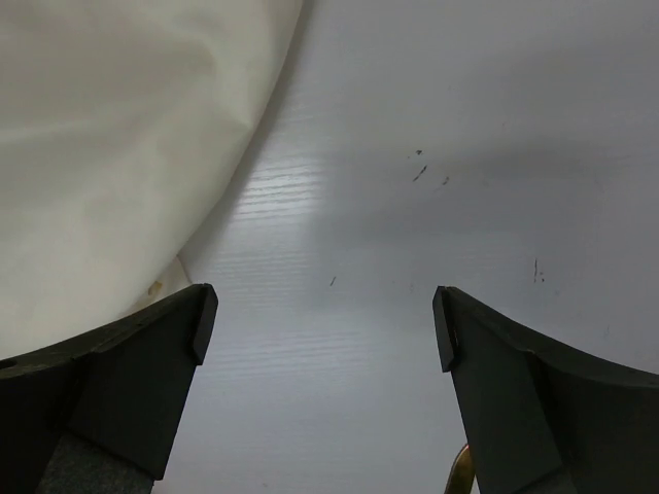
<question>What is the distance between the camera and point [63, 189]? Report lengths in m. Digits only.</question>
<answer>0.245</answer>
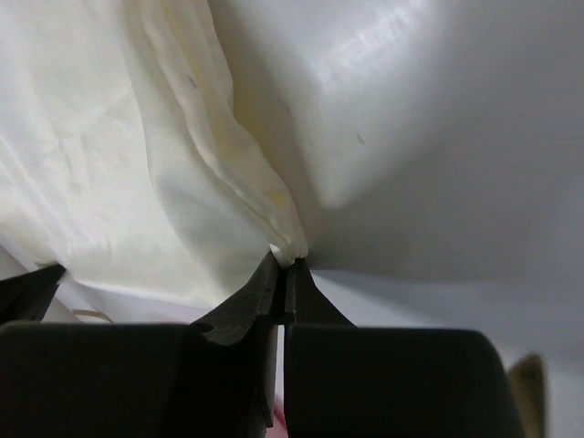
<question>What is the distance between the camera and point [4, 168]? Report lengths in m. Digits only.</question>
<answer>0.265</answer>
